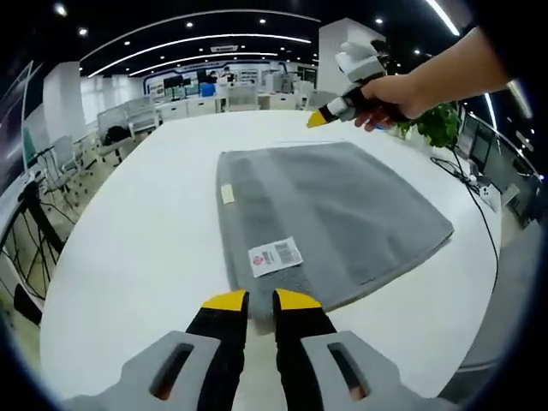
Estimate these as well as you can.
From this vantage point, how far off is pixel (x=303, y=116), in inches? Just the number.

32.2

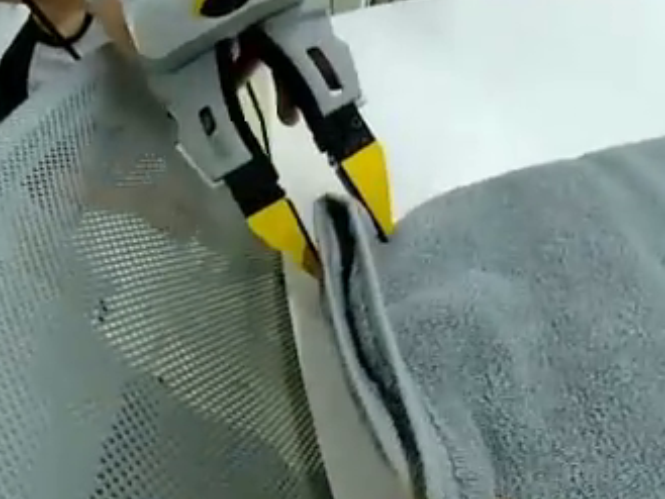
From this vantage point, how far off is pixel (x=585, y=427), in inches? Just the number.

4.6

